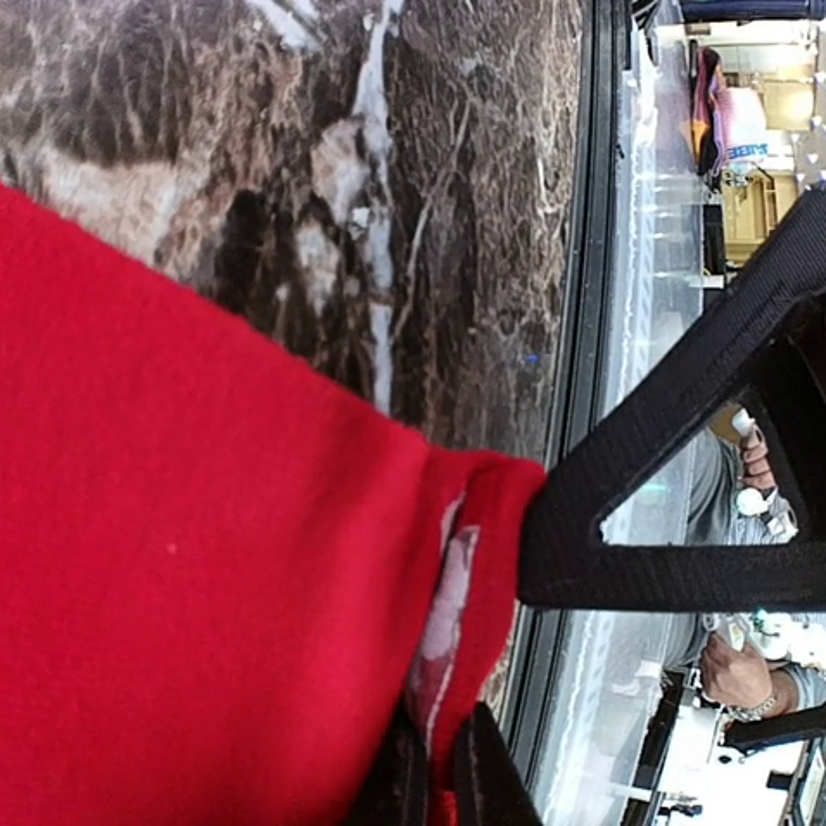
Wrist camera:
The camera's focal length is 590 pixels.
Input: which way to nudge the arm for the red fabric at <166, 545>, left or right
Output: left
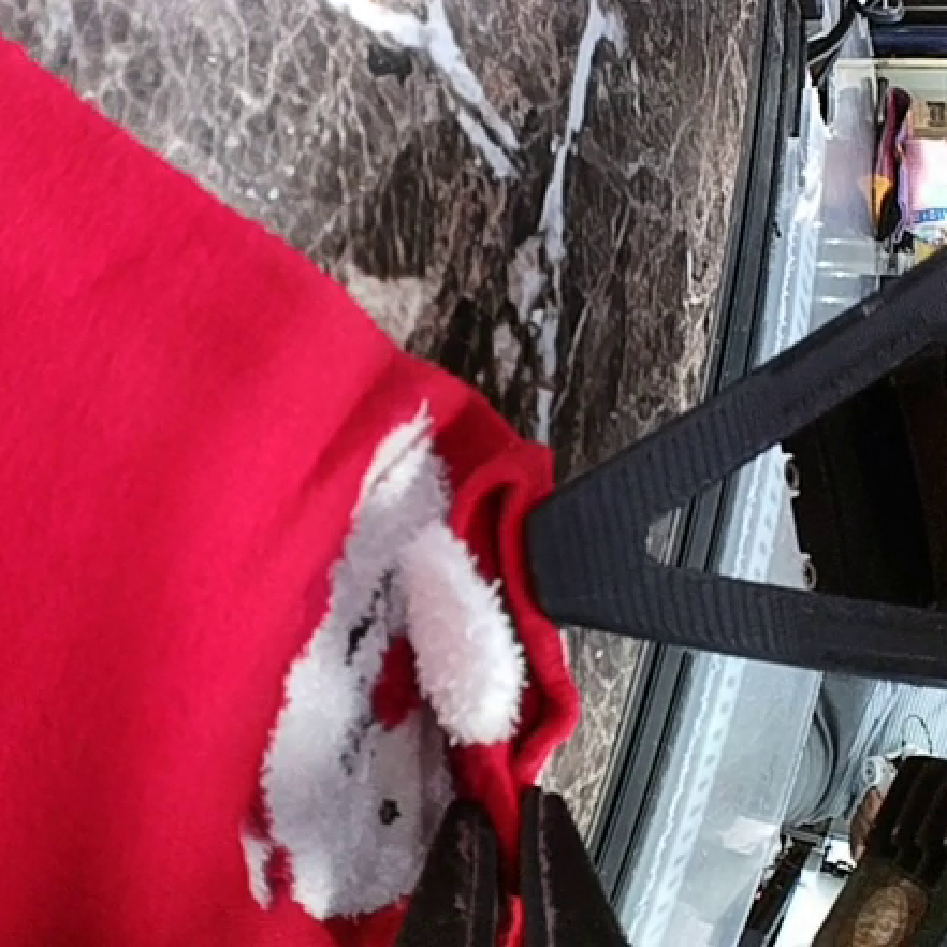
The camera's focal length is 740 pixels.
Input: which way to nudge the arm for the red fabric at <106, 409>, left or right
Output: left
